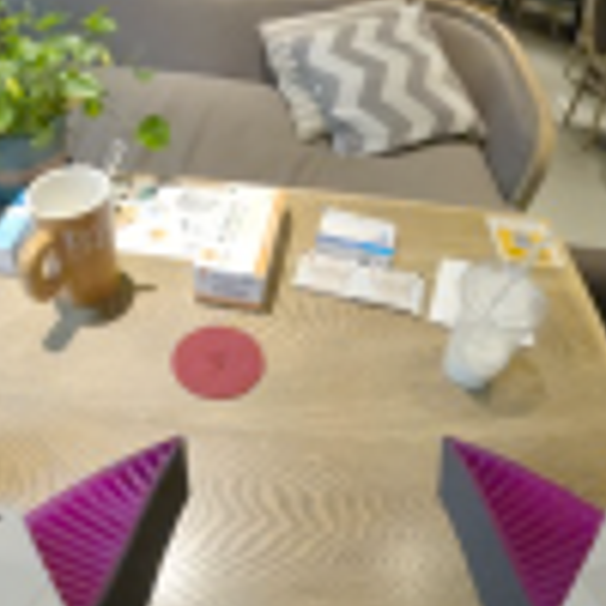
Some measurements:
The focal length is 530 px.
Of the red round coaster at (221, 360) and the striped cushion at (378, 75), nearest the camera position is the red round coaster.
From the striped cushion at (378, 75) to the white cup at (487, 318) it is ninety-seven centimetres.
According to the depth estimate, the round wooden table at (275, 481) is forty-three centimetres from the camera.
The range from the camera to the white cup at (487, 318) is forty-five centimetres.
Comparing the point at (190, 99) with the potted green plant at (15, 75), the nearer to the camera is the potted green plant at (15, 75).
